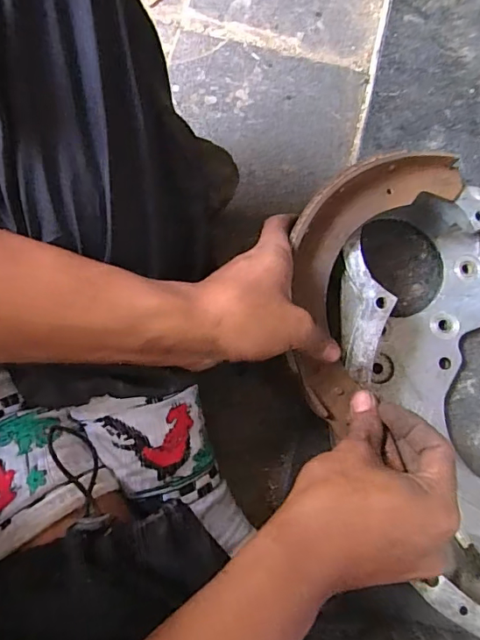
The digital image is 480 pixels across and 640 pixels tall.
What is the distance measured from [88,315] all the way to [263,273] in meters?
0.110

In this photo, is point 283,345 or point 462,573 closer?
point 283,345

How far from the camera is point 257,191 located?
47.0cm

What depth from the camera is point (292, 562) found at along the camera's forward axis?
23.8 cm

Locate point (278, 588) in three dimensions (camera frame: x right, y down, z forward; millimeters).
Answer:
(18, 126, 231)

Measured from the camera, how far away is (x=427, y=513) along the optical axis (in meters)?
0.267

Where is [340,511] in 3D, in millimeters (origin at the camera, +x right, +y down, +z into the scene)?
(52, 100, 257)

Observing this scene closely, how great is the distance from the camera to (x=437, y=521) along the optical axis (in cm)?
26.8

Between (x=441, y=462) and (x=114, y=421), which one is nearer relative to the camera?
(x=441, y=462)

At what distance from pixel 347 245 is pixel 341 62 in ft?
0.759

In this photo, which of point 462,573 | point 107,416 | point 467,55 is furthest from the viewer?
point 467,55

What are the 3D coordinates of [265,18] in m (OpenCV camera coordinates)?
(0.027, -0.311, 0.509)

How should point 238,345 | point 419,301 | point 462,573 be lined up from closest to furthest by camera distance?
point 238,345
point 462,573
point 419,301

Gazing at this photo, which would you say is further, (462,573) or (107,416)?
(462,573)

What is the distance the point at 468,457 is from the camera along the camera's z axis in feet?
1.409

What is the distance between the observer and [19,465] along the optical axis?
0.323 meters

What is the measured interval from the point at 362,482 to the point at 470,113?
39.8 cm

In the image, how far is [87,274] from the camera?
0.257m

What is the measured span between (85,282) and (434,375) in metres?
0.309

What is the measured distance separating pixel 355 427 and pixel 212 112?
0.331 metres

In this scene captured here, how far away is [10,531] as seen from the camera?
30.5 cm

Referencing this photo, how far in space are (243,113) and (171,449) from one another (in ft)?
1.079

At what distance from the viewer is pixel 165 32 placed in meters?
0.505
